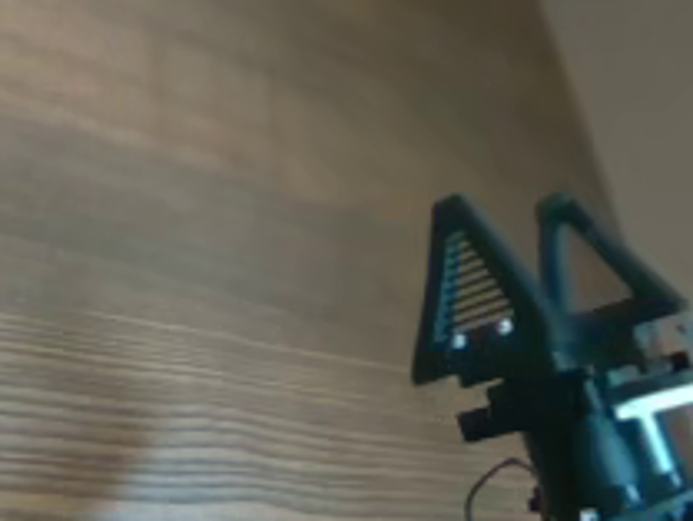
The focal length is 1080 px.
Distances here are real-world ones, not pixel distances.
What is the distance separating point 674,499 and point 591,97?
0.779m

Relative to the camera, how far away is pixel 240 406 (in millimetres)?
643

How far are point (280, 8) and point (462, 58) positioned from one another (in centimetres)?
24.1

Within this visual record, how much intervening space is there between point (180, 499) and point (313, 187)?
282 millimetres

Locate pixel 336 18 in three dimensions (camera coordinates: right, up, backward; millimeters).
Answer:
(-11, 198, -907)

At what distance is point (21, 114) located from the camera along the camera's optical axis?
1.976 feet

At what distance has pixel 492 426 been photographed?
47.6cm

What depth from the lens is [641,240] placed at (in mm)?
1120

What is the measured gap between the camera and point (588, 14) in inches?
47.09

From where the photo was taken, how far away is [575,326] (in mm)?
449

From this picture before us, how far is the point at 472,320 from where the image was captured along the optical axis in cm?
46.8

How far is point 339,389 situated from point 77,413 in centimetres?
21.4

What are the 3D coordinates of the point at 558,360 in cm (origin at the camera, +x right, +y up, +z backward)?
(7.6, -3.8, -44.1)

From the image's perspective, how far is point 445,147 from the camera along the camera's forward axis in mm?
951

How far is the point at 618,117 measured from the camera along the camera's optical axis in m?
1.158

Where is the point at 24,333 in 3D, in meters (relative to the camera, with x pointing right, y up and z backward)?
(-0.166, -0.039, -0.543)

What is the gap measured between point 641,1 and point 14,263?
799 millimetres

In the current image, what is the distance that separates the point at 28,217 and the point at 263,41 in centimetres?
30.0
